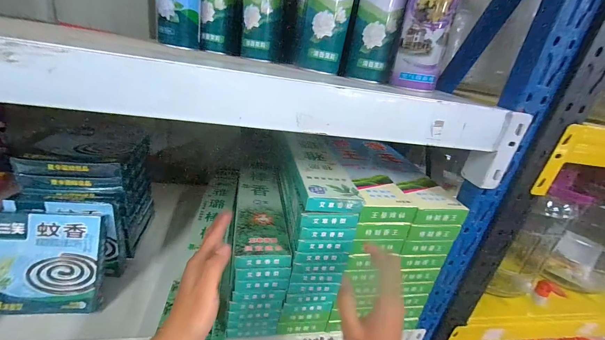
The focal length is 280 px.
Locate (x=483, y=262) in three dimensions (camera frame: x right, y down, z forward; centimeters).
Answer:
(27.9, 14.3, 42.4)

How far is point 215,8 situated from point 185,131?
0.31 metres

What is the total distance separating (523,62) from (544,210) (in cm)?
32.5

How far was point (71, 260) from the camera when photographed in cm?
37.8

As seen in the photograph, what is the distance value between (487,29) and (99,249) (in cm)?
62.3

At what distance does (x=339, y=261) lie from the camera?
36.0cm

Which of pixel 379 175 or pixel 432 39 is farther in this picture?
pixel 379 175

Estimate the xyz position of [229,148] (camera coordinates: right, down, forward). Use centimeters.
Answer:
(-19.5, -5.6, 73.3)

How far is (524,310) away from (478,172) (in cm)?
42.3

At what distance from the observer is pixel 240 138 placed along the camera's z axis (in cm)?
74.1

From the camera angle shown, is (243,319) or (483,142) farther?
(243,319)

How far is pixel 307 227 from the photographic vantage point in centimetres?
32.5

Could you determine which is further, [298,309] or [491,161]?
[298,309]

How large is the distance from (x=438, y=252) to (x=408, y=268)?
48 millimetres

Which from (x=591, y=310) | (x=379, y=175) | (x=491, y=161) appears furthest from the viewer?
(x=591, y=310)

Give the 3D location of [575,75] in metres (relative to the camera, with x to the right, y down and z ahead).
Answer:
(0.300, -0.104, 0.303)

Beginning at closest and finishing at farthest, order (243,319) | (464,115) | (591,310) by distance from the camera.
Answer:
(464,115), (243,319), (591,310)

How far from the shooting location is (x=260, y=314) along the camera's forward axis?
38.0 centimetres

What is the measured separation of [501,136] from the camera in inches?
12.76

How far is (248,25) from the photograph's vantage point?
42.4 cm

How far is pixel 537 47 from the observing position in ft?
0.98

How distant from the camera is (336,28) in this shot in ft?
1.25

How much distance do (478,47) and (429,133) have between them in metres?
0.20
